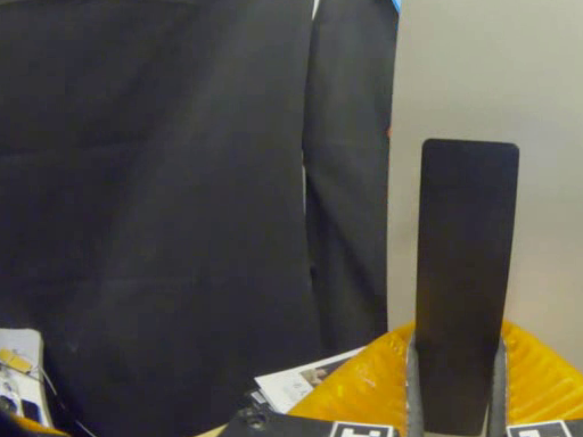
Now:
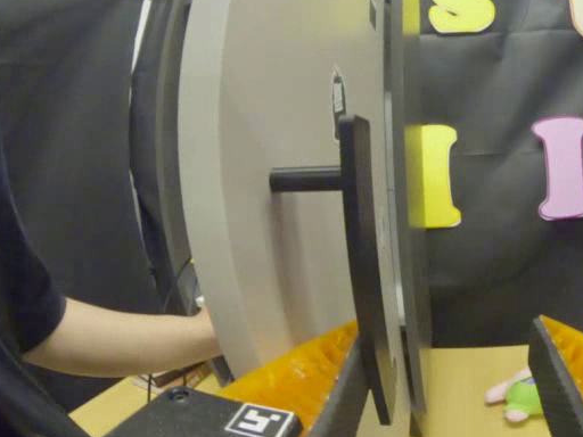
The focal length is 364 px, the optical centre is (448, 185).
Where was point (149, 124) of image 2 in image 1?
[333, 83]
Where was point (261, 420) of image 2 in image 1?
on the gripper
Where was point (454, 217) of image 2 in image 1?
out of view
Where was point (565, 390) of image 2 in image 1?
on the gripper
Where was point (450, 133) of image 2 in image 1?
out of view
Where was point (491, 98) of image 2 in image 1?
out of view
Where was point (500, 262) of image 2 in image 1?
out of view
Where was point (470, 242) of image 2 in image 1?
out of view
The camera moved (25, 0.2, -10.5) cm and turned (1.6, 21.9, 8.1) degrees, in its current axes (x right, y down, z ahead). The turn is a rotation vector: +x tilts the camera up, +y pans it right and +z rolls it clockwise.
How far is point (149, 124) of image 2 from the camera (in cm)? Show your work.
Same point in image 1: (333, 83)
Lens distortion: too large to triangulate
Depth ≈ 73.5 cm
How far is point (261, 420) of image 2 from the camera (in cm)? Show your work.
Same point in image 1: it moves with the camera, so can't triangulate
Depth ≈ 6.0 cm
